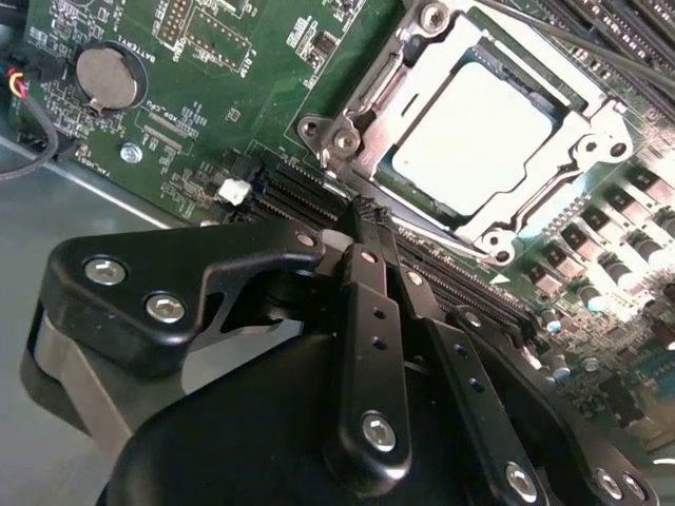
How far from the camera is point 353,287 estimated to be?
0.322 feet

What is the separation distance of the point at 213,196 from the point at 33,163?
2.36 inches

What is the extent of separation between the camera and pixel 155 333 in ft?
0.21

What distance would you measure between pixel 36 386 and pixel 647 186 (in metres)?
0.19

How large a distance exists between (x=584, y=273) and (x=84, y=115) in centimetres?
20.8

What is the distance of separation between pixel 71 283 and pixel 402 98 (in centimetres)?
10.9

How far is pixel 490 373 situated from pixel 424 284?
33mm

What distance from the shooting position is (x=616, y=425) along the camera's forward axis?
8.00 inches

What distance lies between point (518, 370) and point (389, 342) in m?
0.04

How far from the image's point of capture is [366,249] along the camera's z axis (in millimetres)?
122

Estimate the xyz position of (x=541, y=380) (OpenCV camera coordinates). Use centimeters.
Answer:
(5.1, 3.2, 10.2)

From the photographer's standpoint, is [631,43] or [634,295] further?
[634,295]

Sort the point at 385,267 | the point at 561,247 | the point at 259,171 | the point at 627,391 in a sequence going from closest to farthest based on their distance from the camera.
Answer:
1. the point at 385,267
2. the point at 259,171
3. the point at 561,247
4. the point at 627,391

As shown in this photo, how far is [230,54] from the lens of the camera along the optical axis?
0.14 m

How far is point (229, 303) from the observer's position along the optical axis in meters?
0.10

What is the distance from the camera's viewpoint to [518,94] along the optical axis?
132 mm

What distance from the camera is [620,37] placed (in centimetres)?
12.7

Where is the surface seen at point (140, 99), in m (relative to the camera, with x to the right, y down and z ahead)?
(-0.068, -0.053, 0.146)

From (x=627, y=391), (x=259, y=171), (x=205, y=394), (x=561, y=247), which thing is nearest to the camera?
(x=205, y=394)

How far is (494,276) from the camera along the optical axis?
0.18 meters

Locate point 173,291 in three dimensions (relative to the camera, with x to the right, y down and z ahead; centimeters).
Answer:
(-2.9, 0.7, 7.4)

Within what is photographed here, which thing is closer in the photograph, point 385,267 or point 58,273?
point 58,273

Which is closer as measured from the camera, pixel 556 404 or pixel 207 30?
pixel 556 404
